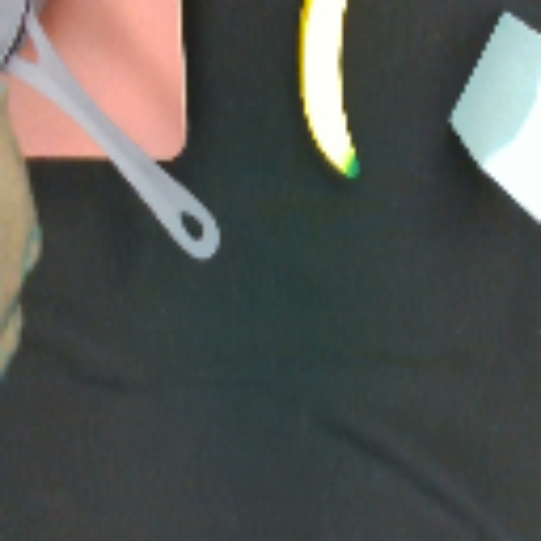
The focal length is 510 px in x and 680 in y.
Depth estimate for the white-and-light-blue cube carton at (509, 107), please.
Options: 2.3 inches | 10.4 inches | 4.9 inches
10.4 inches
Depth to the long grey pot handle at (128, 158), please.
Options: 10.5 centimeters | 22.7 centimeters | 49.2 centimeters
22.7 centimeters
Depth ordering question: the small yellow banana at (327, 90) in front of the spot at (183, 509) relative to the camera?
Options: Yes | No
Yes
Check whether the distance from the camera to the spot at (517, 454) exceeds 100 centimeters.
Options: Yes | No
No
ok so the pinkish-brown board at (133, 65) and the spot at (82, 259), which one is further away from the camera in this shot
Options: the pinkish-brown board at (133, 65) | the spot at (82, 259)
the spot at (82, 259)
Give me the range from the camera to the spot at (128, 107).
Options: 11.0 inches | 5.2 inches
11.0 inches
